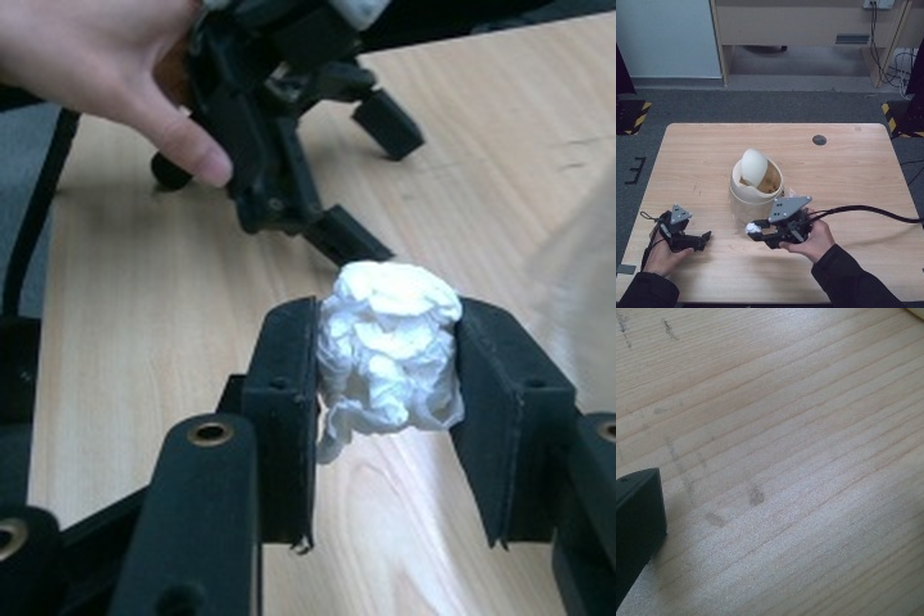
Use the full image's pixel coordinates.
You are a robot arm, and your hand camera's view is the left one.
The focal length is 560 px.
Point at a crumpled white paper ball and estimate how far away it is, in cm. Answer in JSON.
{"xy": [388, 344], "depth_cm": 9.3}
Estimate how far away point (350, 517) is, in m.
0.204
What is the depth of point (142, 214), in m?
0.316
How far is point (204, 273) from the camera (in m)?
0.285
